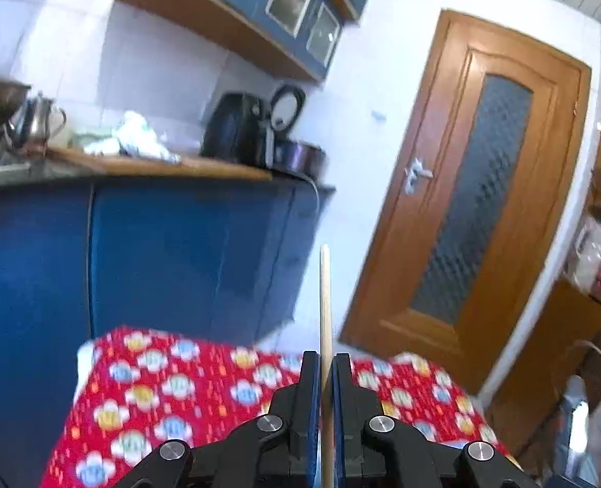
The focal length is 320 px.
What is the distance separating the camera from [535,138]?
114.1 cm

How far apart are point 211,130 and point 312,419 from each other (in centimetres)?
125.2

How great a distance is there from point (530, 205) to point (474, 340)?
73.9 cm

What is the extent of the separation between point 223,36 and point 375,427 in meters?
1.363

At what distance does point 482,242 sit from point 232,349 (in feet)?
4.300

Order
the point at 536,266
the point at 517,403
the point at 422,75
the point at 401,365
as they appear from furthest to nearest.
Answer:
1. the point at 422,75
2. the point at 536,266
3. the point at 517,403
4. the point at 401,365

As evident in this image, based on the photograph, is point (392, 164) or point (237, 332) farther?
point (392, 164)

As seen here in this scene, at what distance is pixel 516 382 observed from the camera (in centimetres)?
109.6

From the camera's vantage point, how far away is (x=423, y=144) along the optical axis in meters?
1.372

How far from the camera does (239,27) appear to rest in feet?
3.073

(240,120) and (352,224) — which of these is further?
(352,224)

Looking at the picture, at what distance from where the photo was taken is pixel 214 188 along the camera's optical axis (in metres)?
0.812

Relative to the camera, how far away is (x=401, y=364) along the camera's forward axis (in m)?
0.510

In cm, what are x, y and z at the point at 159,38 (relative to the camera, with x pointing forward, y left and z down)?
(90.9, 53.7, -77.5)

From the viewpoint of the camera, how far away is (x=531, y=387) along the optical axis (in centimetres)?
96.7

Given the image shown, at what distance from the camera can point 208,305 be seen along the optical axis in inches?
38.57

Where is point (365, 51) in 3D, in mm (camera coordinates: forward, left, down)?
(1431, -314, -1032)

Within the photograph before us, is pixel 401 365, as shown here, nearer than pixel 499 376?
Yes

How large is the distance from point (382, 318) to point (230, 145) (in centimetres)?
110.4

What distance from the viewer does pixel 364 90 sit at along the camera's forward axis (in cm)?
146.6

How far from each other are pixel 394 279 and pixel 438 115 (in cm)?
84.3

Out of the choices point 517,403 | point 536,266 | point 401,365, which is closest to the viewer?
point 401,365

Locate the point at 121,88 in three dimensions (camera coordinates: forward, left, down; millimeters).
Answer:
(884, 631, -559)
